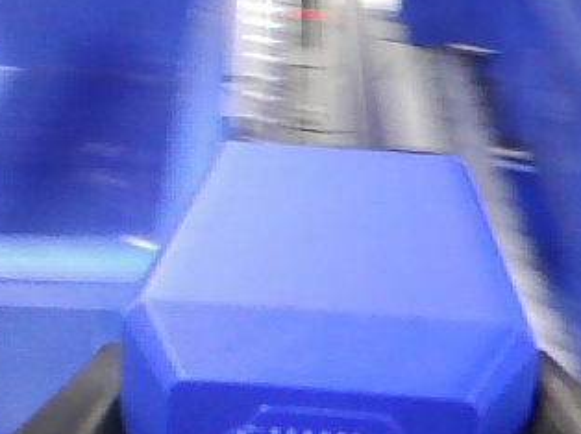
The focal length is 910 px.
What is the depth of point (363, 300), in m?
0.102
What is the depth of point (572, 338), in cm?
57.1
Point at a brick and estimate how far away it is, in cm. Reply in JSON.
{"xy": [317, 252], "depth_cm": 11.5}
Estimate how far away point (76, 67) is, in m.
0.792
